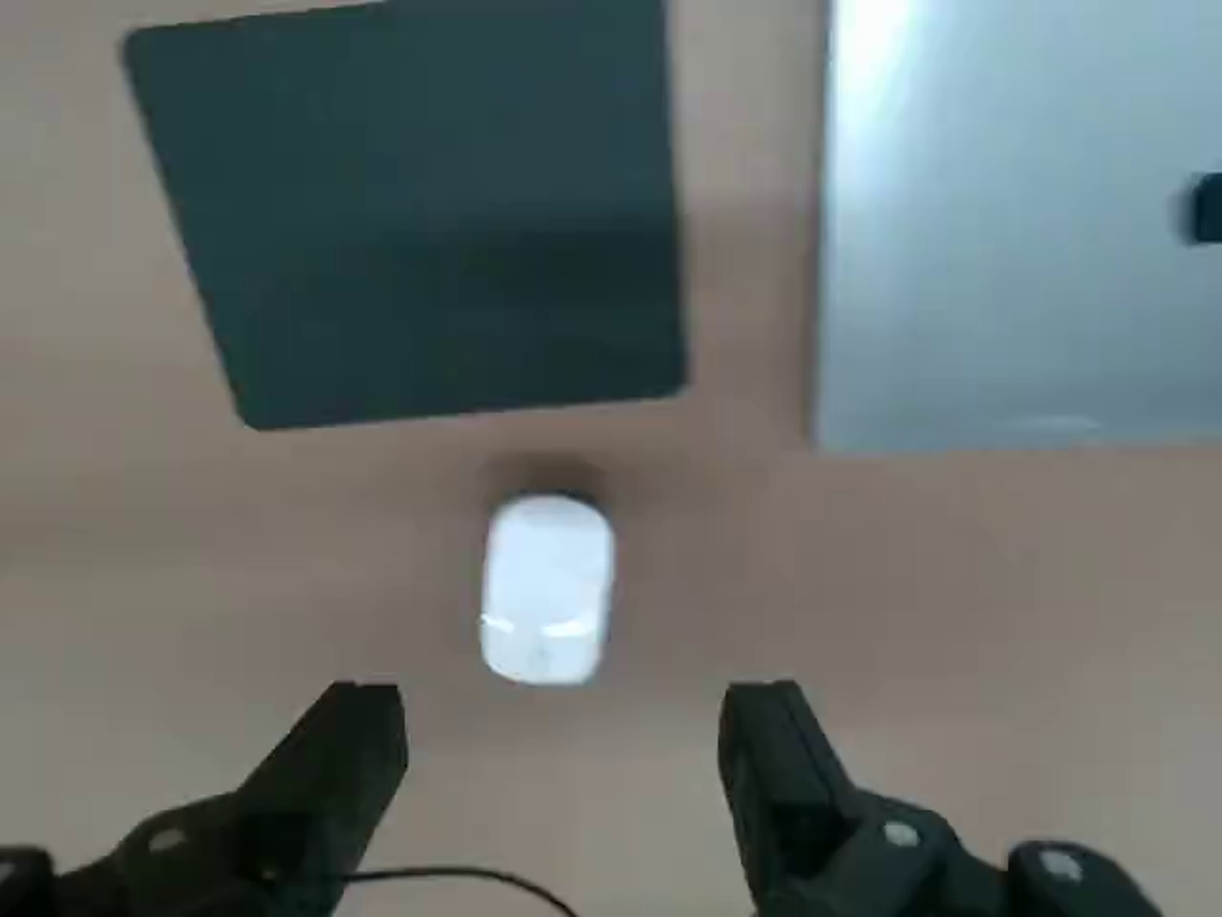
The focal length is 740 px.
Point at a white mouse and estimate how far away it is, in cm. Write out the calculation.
Position in the image: (548, 564)
Edges: (483, 586), (609, 592)
Apparent size = sqrt((609 - 483)^2 + (592 - 586)^2) = 126 px
Physical size ≈ 6.0 cm
Depth = focal length * physical size / apparent size = 740 * 6.0 / 126 = 35.2 cm
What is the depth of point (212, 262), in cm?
31.6
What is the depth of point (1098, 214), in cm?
29.4
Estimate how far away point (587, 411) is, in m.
0.345
